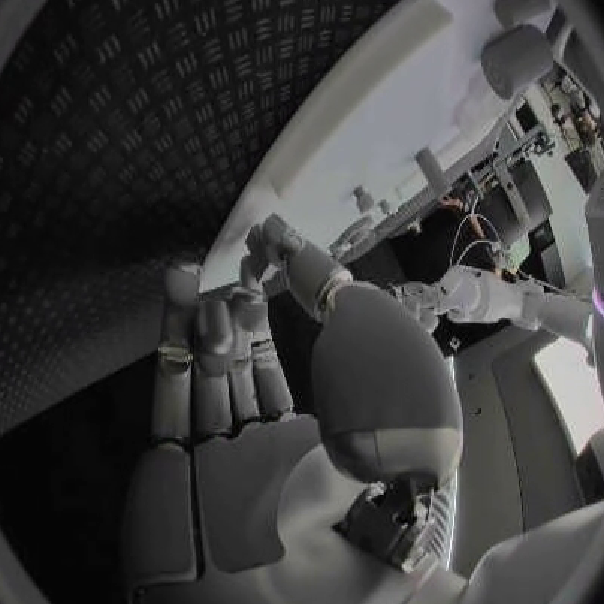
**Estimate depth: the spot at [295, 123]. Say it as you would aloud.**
Eight centimetres.

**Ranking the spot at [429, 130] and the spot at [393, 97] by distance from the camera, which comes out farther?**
The spot at [429, 130].

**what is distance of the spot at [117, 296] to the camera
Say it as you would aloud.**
Ten centimetres.

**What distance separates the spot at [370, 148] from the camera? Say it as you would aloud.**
Ten centimetres.

